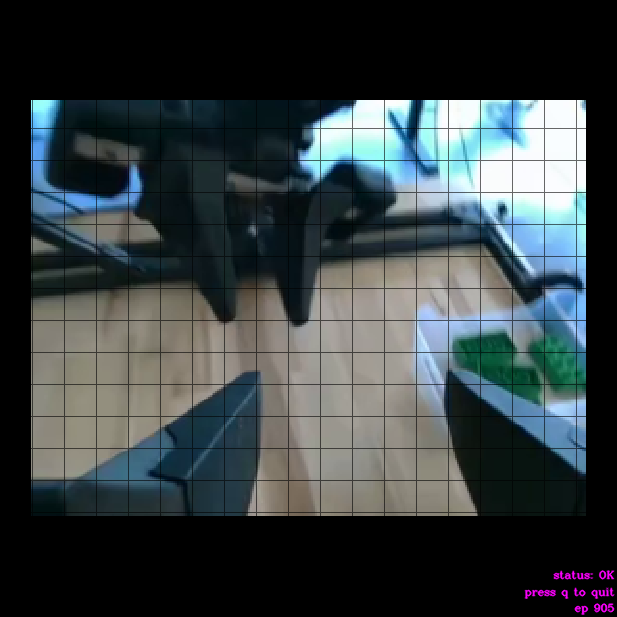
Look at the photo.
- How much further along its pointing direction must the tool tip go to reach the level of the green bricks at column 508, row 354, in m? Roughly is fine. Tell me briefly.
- It's 0.35 m.
